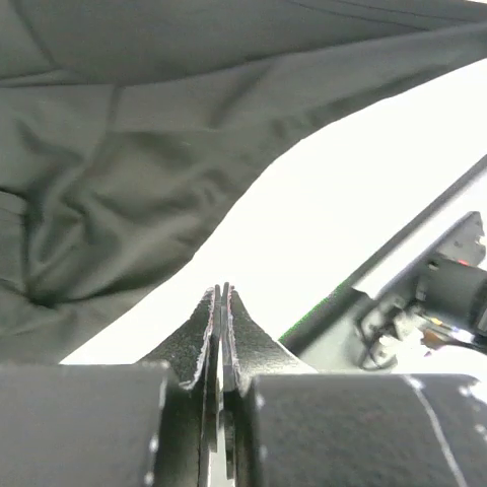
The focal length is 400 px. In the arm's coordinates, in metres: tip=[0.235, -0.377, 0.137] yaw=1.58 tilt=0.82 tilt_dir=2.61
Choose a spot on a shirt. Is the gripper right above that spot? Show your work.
Shirt: at (78, 152)
Going straight down, the gripper lands at: (127, 240)
Offset right in the picture ≈ -0.028 m
Offset up in the picture ≈ 0.054 m
Picture right, in the arm's axes = (cos(yaw), sin(yaw)) = (cos(1.58), sin(1.58)) = (-0.009, 1.000)
Picture up, in the arm's axes = (-sin(yaw), cos(yaw)) = (-1.000, -0.009)
Move = offset right × picture right + offset up × picture up = -0.028 × (-0.009, 1.000) + 0.054 × (-1.000, -0.009) = (-0.054, -0.028) m
Goal = tip + move = (0.235, -0.377) + (-0.054, -0.028) = (0.181, -0.405) m
Length of the move = √((-0.054)² + (-0.028)²) = 0.061 m
Lined up (within 0.02 m)? 0.061 ≥ 0.02, so no
